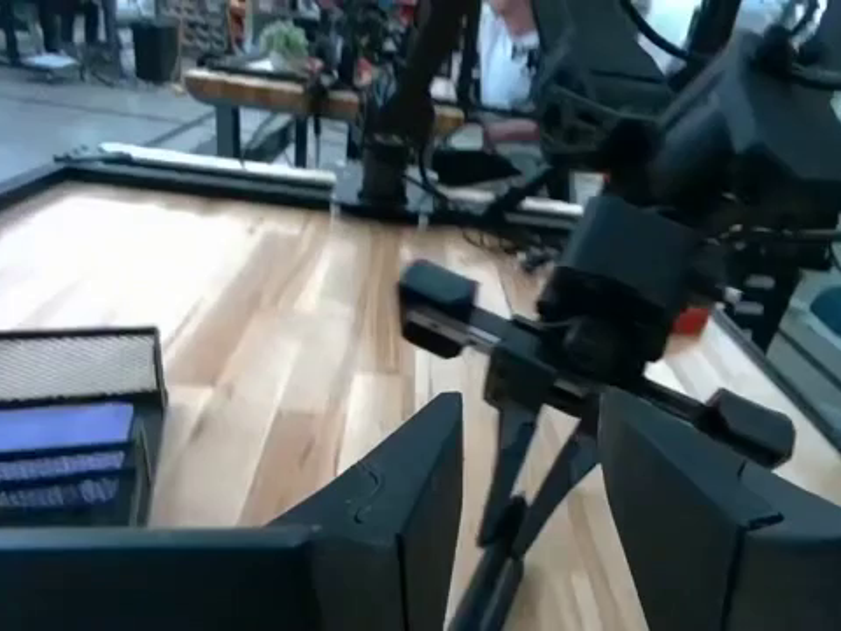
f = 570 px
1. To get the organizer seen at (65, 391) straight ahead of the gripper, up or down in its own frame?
Down.
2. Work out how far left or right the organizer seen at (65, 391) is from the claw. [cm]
25.7 cm to the left.
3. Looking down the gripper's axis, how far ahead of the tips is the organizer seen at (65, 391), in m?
0.196 m.
